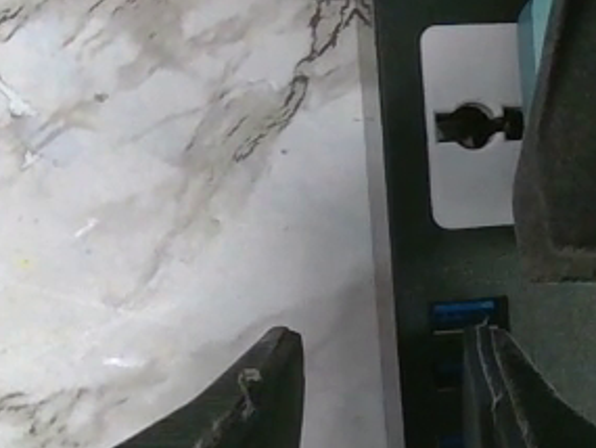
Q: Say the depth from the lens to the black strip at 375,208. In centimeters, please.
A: 16.1 cm
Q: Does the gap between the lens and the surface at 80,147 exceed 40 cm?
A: No
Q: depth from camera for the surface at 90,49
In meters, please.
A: 0.180 m
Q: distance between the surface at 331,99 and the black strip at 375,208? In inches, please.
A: 1.2 in
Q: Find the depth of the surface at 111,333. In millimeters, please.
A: 180 mm
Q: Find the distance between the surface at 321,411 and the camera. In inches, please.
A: 7.1 in
